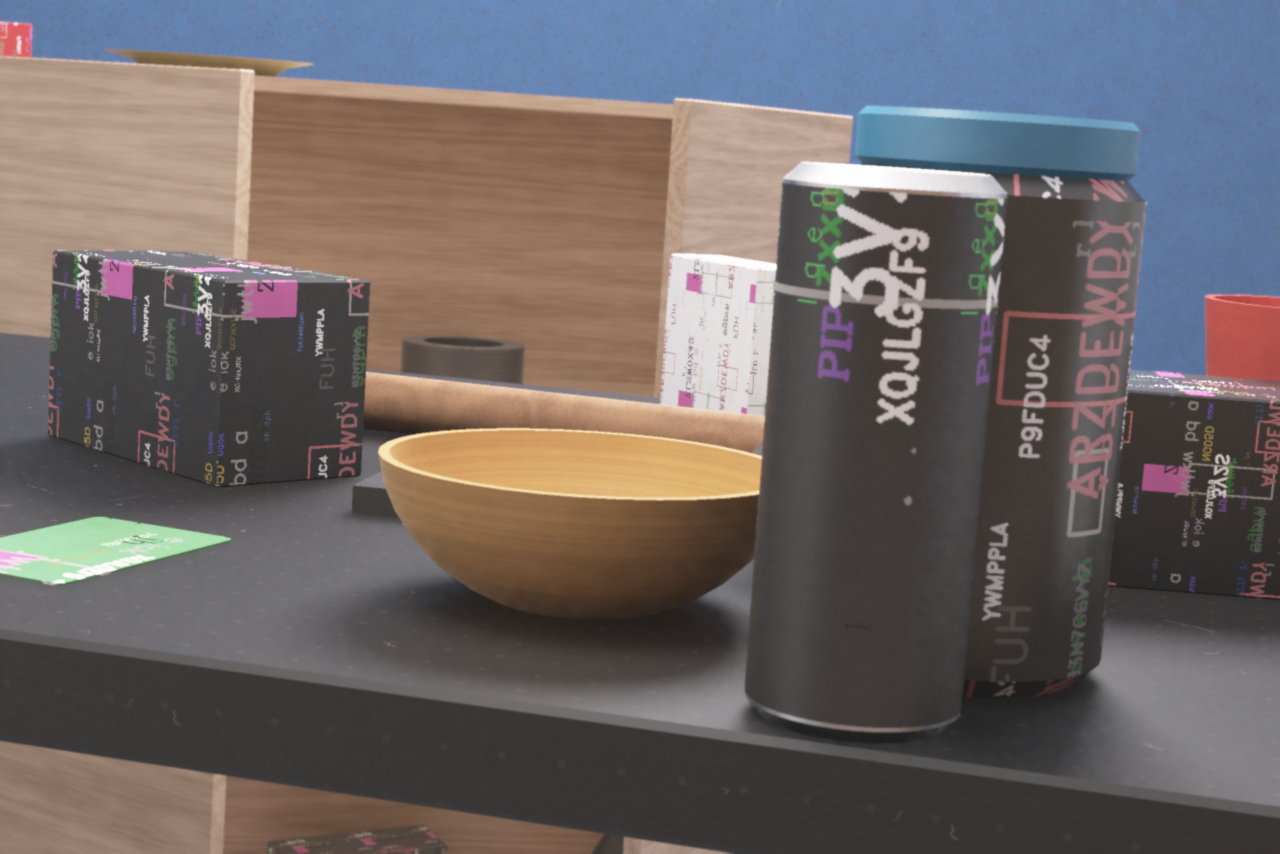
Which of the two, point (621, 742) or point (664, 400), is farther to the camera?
point (664, 400)

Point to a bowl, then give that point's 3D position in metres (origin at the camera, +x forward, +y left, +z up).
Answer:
(573, 532), at (0.568, 0.018, -0.028)

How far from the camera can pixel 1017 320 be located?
0.526 m

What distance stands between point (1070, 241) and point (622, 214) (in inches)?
63.97

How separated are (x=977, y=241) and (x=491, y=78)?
9.995ft

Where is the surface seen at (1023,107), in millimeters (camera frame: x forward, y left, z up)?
(3634, -659, 549)

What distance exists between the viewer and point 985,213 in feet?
1.588

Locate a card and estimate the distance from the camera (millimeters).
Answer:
(94, 549), 649 millimeters

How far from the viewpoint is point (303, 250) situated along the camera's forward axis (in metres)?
2.086

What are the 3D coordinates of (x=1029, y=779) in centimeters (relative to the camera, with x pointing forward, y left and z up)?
(48.2, -8.9, -8.0)

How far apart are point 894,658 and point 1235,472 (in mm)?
244

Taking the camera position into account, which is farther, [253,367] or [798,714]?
[253,367]

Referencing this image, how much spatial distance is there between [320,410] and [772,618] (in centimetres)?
33.6

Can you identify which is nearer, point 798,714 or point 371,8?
point 798,714

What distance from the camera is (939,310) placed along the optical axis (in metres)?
0.481

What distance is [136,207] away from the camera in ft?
5.195

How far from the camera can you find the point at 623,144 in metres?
2.127

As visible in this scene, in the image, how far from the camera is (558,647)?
569 mm

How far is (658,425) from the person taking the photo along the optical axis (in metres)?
0.875
